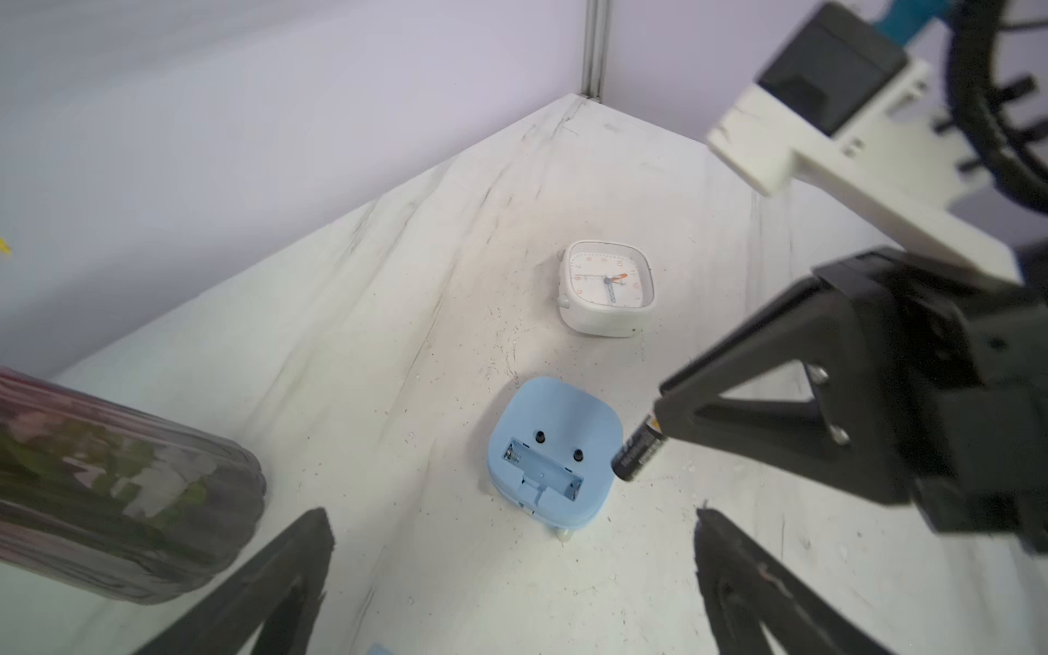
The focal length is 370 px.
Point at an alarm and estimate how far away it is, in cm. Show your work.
Location: (606, 298)
Edge pixels: (559, 286), (654, 291)
Span in pixels = sqrt((654 - 559)**2 + (291 - 286)**2) = 95 px
Actual span ~ 9.4 cm
Distance from the camera = focal length * actual span / span in pixels = 370 * 9.4 / 95 = 36.6 cm
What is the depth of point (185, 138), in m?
0.376
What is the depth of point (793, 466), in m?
0.138
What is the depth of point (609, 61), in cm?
67.6
